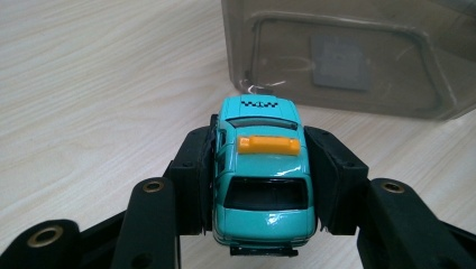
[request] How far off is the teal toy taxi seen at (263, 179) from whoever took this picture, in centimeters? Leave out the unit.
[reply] 8.0
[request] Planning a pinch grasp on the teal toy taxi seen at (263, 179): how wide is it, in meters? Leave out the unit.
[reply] 0.032
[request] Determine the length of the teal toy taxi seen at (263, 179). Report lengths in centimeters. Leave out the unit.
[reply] 6.1
